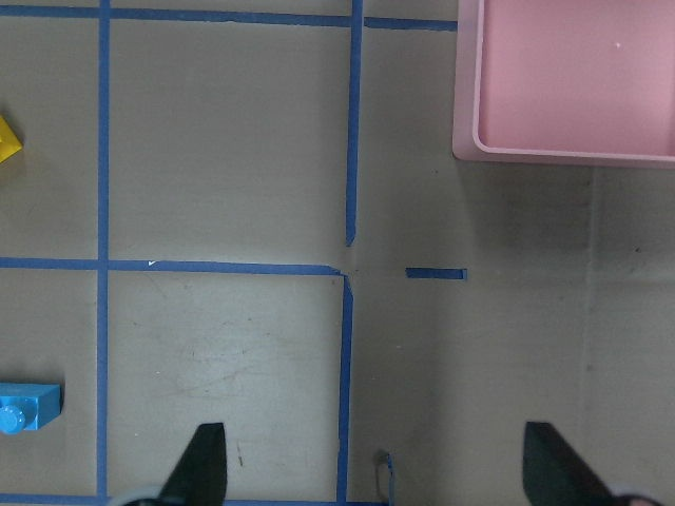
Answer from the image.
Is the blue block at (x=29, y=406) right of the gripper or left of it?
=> Left.
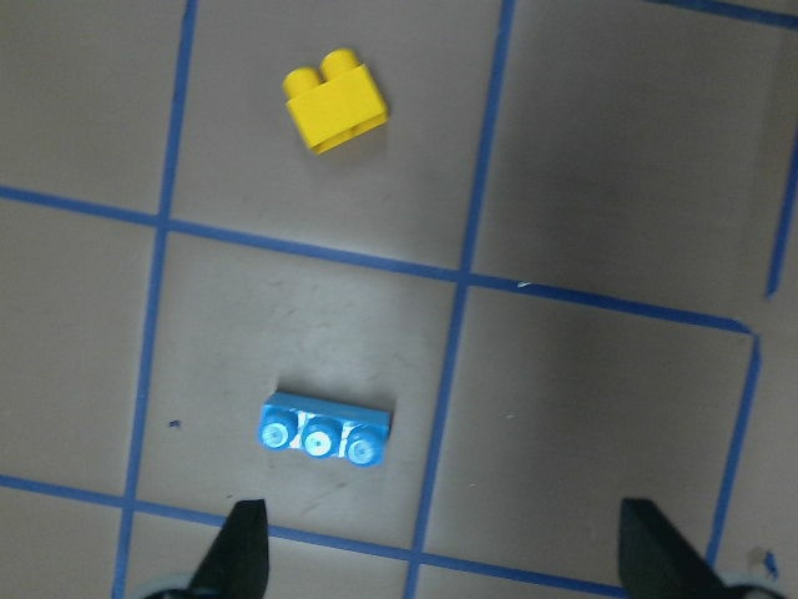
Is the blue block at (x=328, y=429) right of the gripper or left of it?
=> Left.
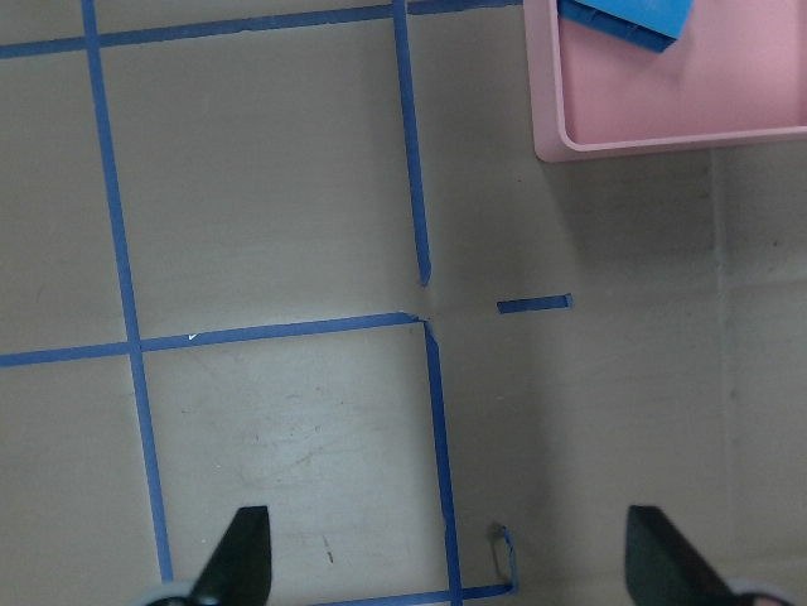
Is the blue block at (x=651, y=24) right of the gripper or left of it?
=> Right.
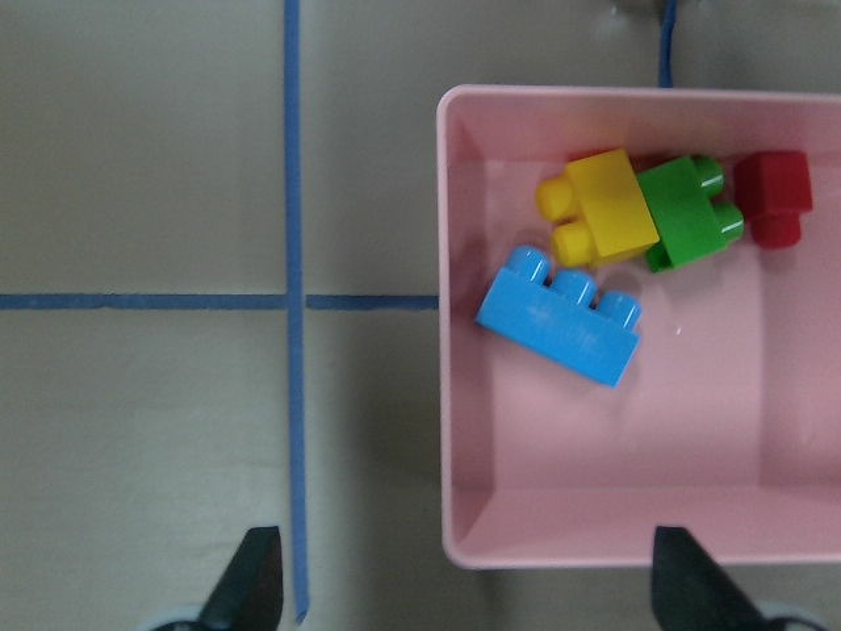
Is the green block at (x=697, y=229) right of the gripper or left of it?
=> Right.
